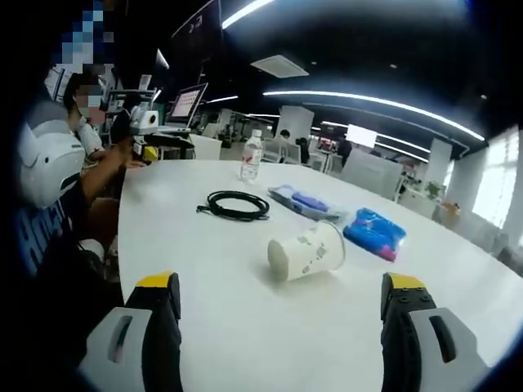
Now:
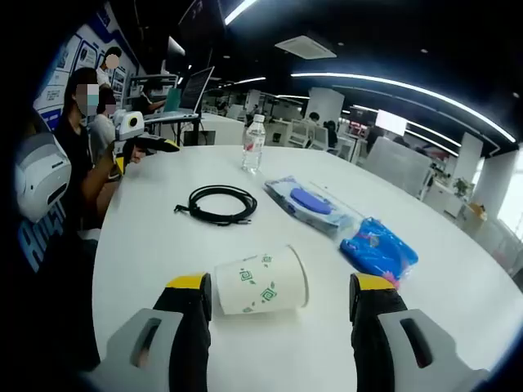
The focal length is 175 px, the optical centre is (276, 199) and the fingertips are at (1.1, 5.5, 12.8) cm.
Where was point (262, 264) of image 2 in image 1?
[312, 232]
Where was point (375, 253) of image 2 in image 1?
[372, 233]
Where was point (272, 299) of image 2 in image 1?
[324, 256]
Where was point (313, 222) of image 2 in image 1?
[318, 216]
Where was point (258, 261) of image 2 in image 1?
[307, 230]
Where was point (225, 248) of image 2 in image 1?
[257, 237]
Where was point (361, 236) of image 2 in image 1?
[359, 222]
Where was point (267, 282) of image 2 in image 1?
[319, 243]
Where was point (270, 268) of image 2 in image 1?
[319, 233]
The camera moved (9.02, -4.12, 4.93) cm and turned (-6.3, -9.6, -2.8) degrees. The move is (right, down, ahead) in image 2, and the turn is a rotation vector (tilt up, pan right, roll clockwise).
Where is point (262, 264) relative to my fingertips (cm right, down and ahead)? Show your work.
Same point in image 1: (312, 232)
Lens distortion: small
With the camera's turn undone = (312, 232) rotated by (6.3, 9.6, 2.8) degrees = (342, 216)
Shift in x = 342 − 262 = 80 px
Pixels from centre = 342 − 276 = 66 px
Depth = (focal length × move right − pixels from centre × move ahead) / shift = (175 × 9.02 − 66 × 4.93) / 80 = (1578.5 − 325.38) / 80 = 1253.12 / 80 = 15.7 cm
Right of the camera ≈ -1.4 cm
Down from the camera ≈ 6.3 cm
Offset = (right, down, depth) − fingertips = (-1.4, 6.3, 15.7) − (1.1, 5.5, 12.8) = (-2.5, 0.8, 2.9) cm
Between the fingers? no
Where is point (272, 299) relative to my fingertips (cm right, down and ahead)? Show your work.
Same point in image 1: (324, 256)
Lens distortion: noticeable, but triangulation still works here
With the camera's turn undone = (324, 256) rotated by (6.3, 9.6, 2.8) degrees = (353, 241)
Shift in x = 353 − 272 = 81 px
Pixels from centre = 353 − 276 = 77 px
Depth = (focal length × move right − pixels from centre × move ahead) / shift = (175 × 9.02 − 77 × 4.93) / 81 = (1578.5 − 379.61) / 81 = 1198.89 / 81 = 14.8 cm
Right of the camera ≈ -0.4 cm
Down from the camera ≈ 9.6 cm
Offset = (right, down, depth) − fingertips = (-0.4, 9.6, 14.8) − (1.1, 5.5, 12.8) = (-1.5, 4.1, 2.0) cm
Between the fingers? no
